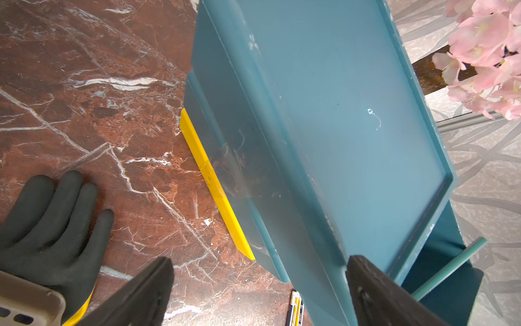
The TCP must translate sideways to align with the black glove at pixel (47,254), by 0.218 m to the left.
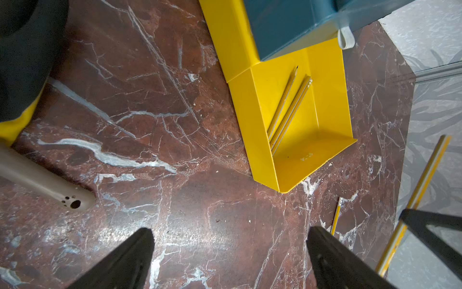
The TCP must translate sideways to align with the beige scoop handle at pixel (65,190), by 0.152 m to the left.
